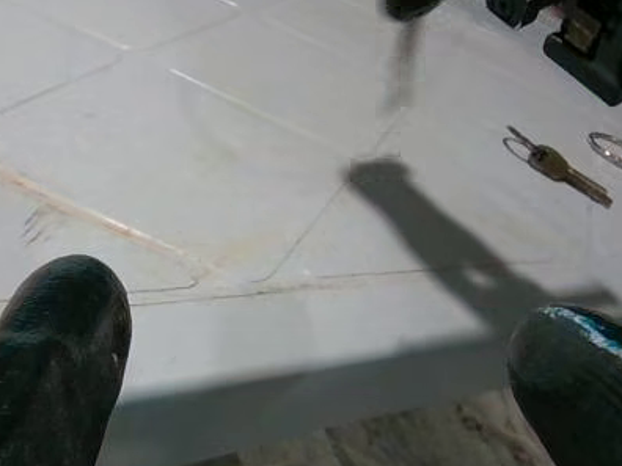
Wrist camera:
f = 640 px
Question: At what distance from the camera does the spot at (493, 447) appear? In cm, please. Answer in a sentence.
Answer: Along the camera's viewing axis, the spot at (493, 447) is 105.1 cm out.

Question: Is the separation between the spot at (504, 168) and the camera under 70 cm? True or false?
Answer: true

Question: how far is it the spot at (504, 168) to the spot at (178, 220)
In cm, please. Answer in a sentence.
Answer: The spot at (504, 168) and the spot at (178, 220) are 19.8 cm apart.

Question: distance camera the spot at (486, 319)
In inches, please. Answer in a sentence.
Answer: The estimated depth of the spot at (486, 319) from the camera is 9.3 in.

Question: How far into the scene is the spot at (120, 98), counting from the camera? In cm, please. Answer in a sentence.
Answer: In camera coordinates, the spot at (120, 98) has a depth of 25.3 cm.

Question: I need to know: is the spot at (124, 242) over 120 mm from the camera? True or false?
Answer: true

